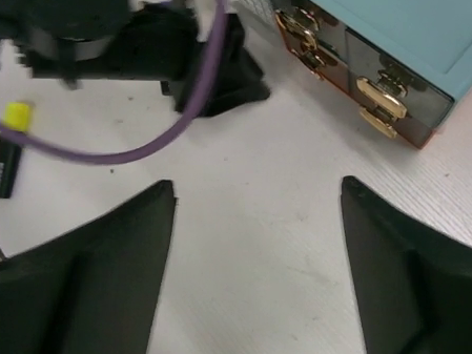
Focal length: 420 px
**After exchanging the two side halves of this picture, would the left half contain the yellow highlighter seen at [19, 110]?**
No

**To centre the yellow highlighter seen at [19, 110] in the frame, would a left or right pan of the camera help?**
Left

